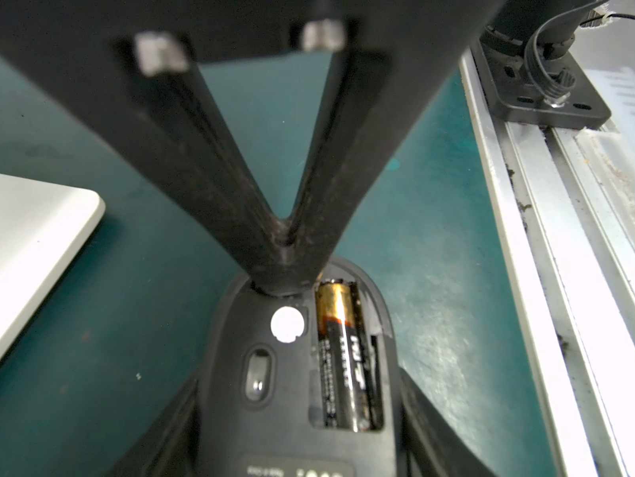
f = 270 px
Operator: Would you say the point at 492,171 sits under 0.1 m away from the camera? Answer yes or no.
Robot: no
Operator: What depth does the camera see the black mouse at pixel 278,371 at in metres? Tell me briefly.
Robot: Roughly 0.071 m from the viewpoint.
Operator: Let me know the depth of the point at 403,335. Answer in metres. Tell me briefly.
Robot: Roughly 0.112 m from the viewpoint.
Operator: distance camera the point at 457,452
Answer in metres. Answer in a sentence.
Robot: That's 0.064 m.
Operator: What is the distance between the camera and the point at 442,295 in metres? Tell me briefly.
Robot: Roughly 0.122 m from the viewpoint.
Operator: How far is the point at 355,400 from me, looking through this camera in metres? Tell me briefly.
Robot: Depth: 0.069 m.
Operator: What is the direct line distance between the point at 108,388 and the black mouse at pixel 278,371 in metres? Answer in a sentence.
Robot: That's roughly 0.072 m.
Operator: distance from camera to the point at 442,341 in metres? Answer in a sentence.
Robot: The depth is 0.112 m.
